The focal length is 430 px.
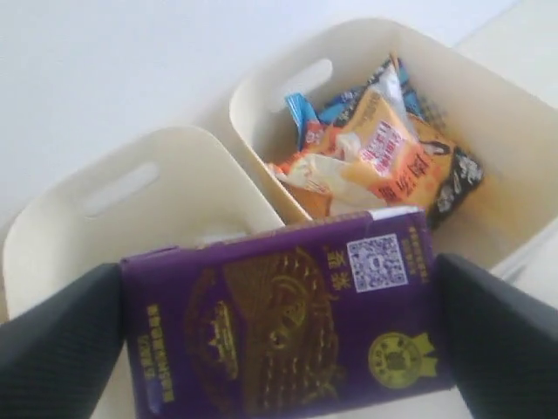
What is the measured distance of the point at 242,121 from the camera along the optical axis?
0.365m

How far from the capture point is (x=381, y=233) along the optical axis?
0.106 m

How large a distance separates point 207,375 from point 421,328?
0.205ft

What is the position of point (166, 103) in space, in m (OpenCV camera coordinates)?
(-0.094, -0.073, 0.363)

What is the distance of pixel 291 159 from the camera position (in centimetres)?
33.4

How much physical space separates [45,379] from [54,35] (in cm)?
26.0

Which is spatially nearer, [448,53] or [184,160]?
[448,53]

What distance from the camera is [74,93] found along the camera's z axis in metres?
0.313

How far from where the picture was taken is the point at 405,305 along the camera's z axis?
0.104 meters

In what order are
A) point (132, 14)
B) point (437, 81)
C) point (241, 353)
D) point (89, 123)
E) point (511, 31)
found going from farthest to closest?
point (511, 31) → point (437, 81) → point (89, 123) → point (132, 14) → point (241, 353)

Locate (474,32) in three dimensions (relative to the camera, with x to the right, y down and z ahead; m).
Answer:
(0.256, -0.204, 0.563)

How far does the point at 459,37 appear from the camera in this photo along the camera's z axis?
0.548 meters

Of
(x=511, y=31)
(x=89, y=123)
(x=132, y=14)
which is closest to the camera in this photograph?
(x=132, y=14)

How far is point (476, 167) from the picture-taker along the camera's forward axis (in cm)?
36.8

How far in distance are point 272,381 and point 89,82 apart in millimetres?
282

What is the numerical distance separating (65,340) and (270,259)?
0.046m

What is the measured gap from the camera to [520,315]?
83 millimetres

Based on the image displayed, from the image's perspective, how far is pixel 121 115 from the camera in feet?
1.140

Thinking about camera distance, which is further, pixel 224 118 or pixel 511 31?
pixel 511 31

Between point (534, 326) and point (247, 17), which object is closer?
point (534, 326)

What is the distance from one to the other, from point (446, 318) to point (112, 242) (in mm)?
359

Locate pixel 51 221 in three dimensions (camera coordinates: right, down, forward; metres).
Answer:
(-0.184, 0.025, 0.353)

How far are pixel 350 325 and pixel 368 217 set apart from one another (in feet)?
0.086
